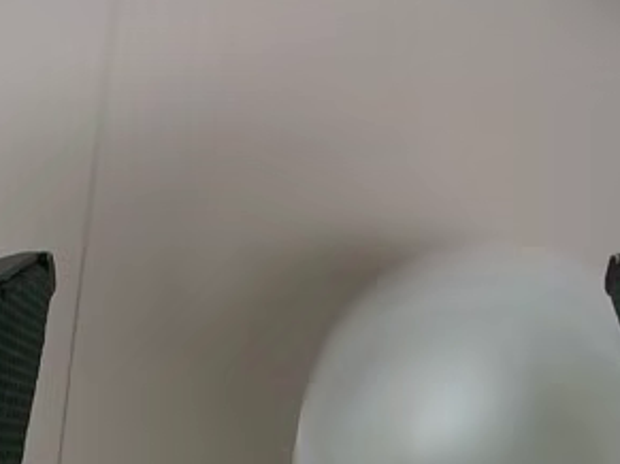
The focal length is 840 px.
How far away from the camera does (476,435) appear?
223 millimetres

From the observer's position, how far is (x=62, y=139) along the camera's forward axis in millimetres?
325

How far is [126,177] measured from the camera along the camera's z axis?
1.020ft

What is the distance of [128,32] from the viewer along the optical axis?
0.334m

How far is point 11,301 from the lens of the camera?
0.085m
